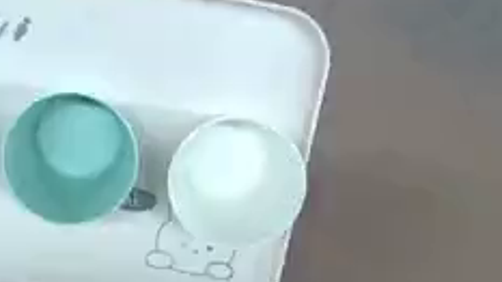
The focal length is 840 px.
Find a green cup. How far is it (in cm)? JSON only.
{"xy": [70, 147], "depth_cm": 53.3}
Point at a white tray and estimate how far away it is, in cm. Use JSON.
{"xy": [179, 59], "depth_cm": 53.1}
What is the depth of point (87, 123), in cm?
52.7
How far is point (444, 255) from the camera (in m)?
0.561
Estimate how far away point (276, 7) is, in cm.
51.8
